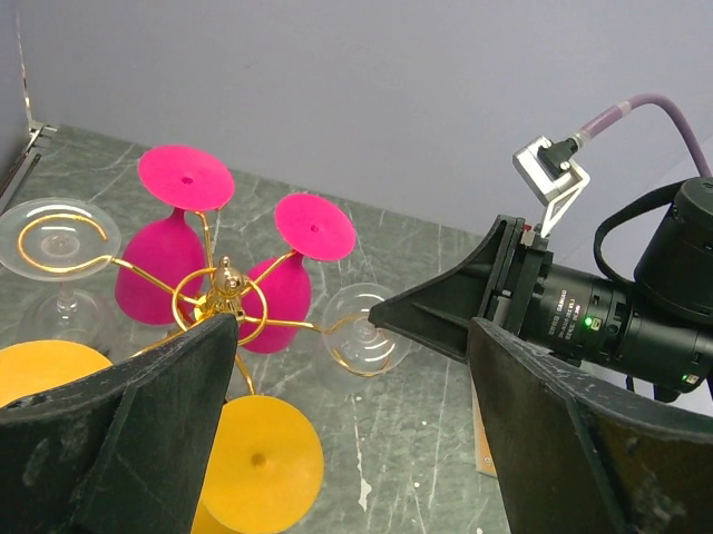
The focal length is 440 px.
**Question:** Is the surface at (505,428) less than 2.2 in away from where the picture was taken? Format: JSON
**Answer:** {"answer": false}

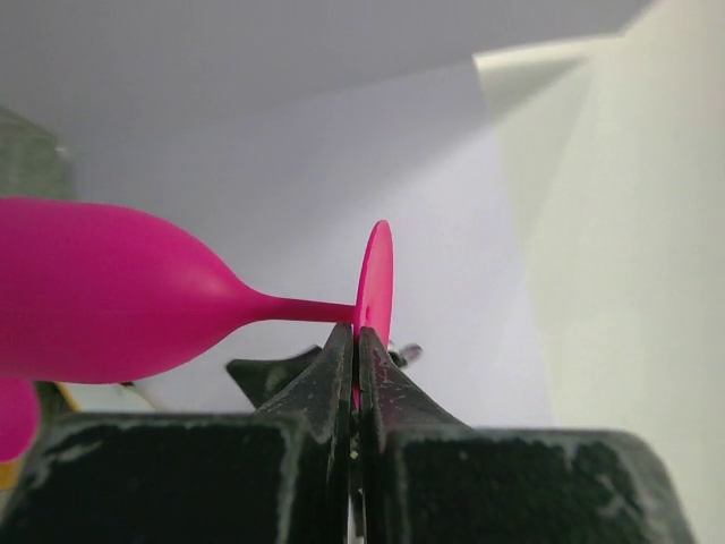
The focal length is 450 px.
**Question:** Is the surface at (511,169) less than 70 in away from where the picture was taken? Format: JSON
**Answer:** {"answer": true}

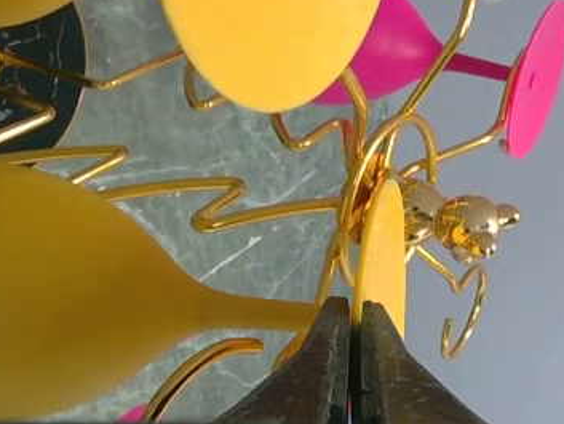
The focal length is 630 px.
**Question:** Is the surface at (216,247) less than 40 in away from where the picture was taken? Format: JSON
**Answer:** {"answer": true}

